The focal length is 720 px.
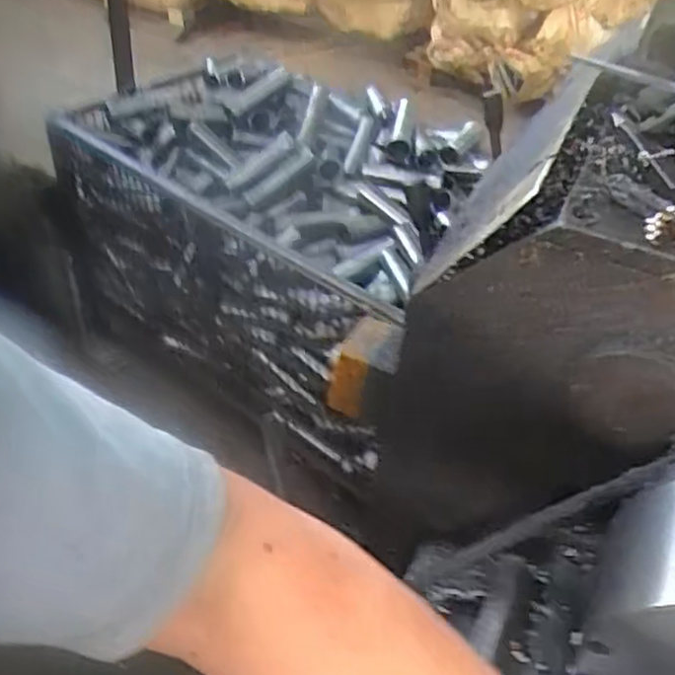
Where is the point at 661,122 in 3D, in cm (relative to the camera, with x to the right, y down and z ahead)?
(24.5, -16.2, 54.9)

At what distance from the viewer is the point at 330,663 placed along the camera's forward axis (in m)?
0.291

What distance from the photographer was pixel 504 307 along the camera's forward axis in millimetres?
547

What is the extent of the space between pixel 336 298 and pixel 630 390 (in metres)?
0.835

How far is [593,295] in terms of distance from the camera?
0.511 meters

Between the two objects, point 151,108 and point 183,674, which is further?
point 151,108

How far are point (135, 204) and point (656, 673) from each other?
137.7cm

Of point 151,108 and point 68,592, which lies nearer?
point 68,592

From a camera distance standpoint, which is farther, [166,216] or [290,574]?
[166,216]

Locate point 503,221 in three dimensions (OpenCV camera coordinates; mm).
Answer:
(122, -85, 531)

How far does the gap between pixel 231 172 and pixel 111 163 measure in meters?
0.264

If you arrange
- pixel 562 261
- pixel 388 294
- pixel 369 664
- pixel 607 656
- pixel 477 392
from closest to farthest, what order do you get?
pixel 369 664, pixel 607 656, pixel 562 261, pixel 477 392, pixel 388 294

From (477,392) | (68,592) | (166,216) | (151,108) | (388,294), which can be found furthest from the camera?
(151,108)

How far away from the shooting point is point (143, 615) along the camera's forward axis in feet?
0.908

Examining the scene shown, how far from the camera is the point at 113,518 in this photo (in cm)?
26.5

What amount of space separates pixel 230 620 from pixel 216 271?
1.227m

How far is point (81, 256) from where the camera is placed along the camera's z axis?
169.3 centimetres

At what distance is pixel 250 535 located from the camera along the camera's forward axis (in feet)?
0.989

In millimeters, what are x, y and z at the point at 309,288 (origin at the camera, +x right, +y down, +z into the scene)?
(-53, -93, 1362)

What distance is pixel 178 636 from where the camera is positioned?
1.015ft

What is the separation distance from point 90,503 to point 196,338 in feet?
4.616

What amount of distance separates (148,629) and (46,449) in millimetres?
83

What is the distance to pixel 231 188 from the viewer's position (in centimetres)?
160.9
